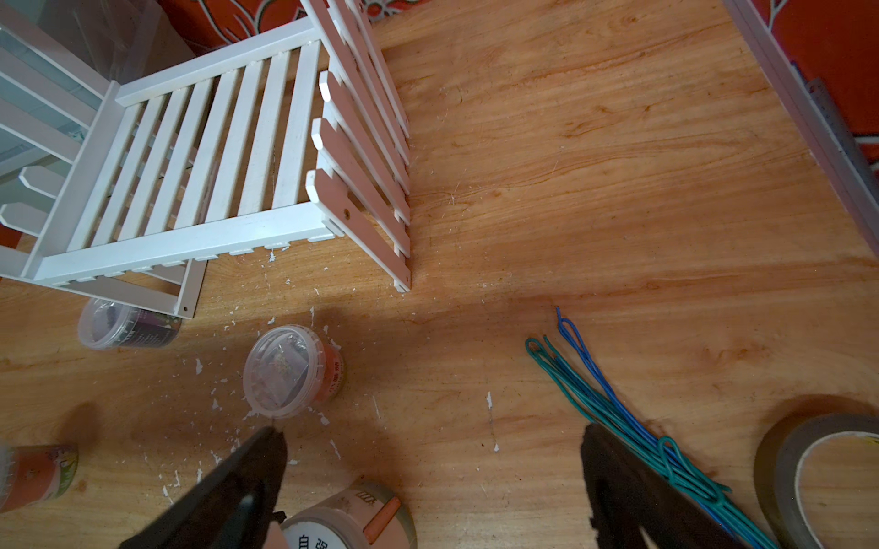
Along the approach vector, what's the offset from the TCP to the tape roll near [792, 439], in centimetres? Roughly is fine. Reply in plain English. Looking down the gripper's axis, the fingertips are behind the tape roll near [792, 439] by 7 cm.
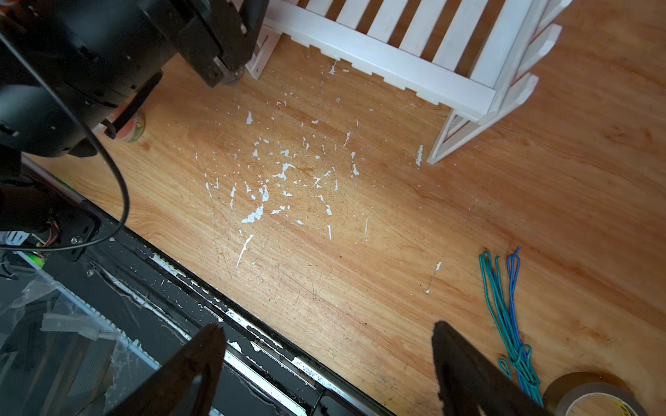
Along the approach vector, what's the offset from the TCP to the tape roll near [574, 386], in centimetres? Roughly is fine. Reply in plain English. Looking down the gripper's axis, the fingertips are behind the tape roll near [574, 386] by 9 cm.
